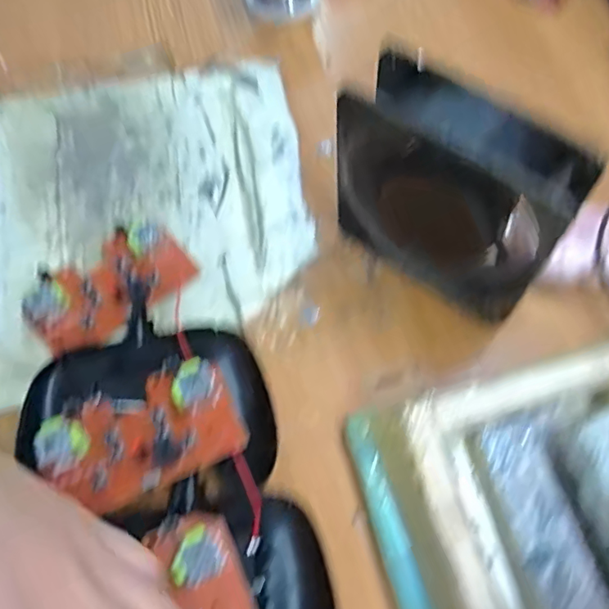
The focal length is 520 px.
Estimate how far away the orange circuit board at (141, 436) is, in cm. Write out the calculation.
Endpoints: (37, 473), (227, 383)
Real size ≈ 10.2 cm
Size in the image = √((227 − 37)² + (473 − 383)²) = 210 px
Distance from the camera = focal length × real size / size in the image = 520 × 10.2 / 210 = 25.3 cm
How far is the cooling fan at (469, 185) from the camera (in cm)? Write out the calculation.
Endpoints: (337, 95), (564, 233)
Real size ≈ 14.1 cm
Size in the image = √((564 − 337)² + (233 − 95)²) = 266 px
Distance from the camera = focal length × real size / size in the image = 520 × 14.1 / 266 = 27.6 cm
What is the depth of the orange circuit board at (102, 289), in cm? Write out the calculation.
Endpoints: (32, 329), (181, 244)
Real size ≈ 10.0 cm
Size in the image = √((181 − 32)² + (329 − 244)²) = 172 px
Distance from the camera = focal length × real size / size in the image = 520 × 10.0 / 172 = 30.2 cm
